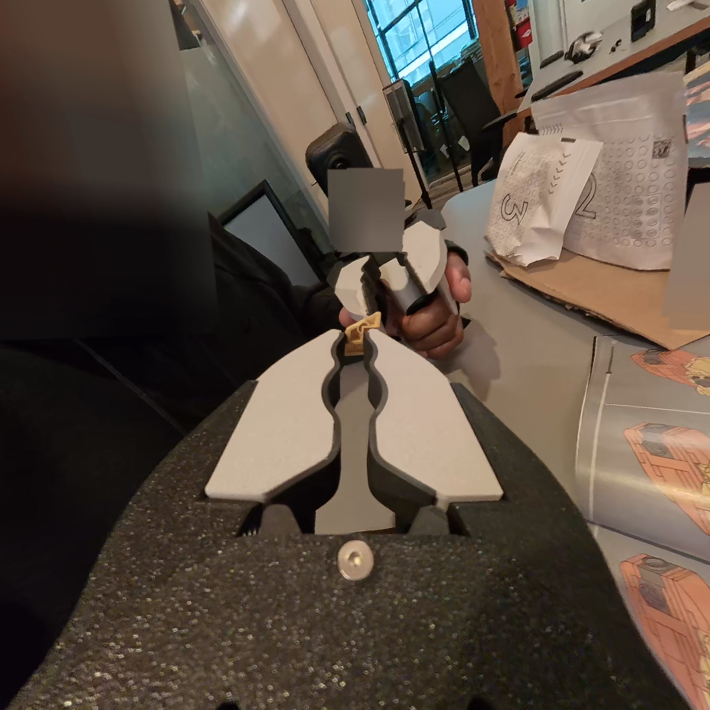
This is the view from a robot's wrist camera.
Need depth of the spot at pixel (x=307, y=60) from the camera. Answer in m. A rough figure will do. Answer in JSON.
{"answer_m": 2.52}

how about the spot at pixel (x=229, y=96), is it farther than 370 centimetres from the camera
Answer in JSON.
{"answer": false}

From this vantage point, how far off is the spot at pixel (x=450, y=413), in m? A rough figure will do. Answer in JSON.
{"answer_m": 0.08}

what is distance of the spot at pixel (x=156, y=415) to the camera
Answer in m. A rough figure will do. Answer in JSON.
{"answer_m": 0.25}

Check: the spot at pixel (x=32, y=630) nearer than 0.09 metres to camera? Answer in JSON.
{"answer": false}

